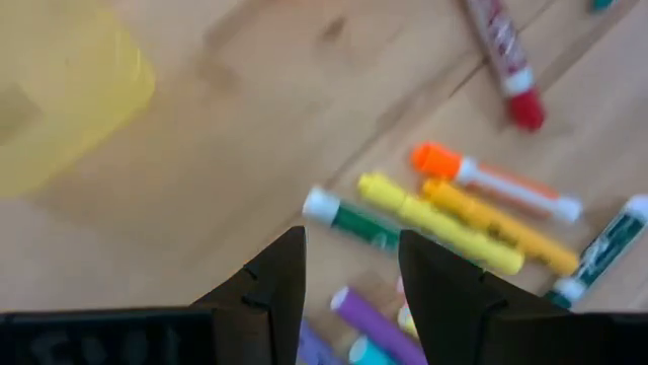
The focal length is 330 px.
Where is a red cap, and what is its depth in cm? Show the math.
Position in the image: (524, 107)
Edge pixels: (520, 94), (535, 130)
Span in the image = √((535 - 520)² + (130 - 94)²) = 39 px
Real span ≈ 2.6 cm
Distance from the camera = focal length × real span / span in the image = 330 × 2.6 / 39 = 22.0 cm
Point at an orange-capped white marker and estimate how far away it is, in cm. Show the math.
Position in the image: (439, 162)
Edge pixels: (413, 152), (579, 213)
Span in the image = √((579 - 413)² + (213 - 152)²) = 177 px
Real span ≈ 12.3 cm
Distance from the camera = focal length × real span / span in the image = 330 × 12.3 / 177 = 22.9 cm
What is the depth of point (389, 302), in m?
0.222
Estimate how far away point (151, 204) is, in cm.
19.8
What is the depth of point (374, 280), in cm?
22.0
